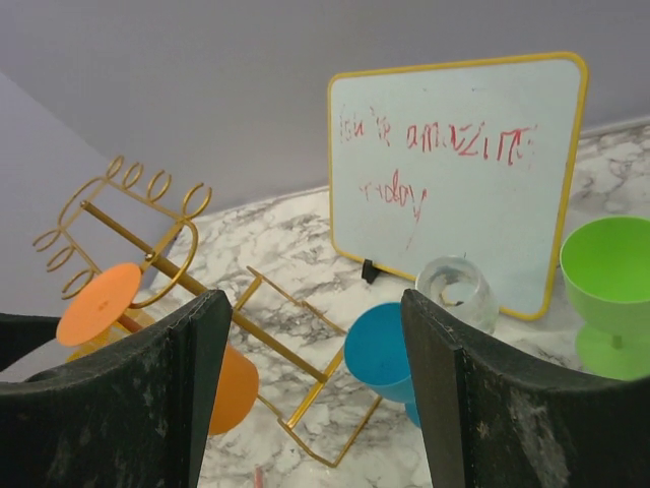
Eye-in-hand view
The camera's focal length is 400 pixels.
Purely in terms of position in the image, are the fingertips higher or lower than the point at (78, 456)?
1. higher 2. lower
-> 1.
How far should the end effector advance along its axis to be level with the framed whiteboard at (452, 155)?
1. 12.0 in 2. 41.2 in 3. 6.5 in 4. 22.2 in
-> 1.
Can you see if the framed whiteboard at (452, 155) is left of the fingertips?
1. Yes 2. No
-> 2.
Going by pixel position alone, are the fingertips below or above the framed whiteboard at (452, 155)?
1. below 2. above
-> 1.
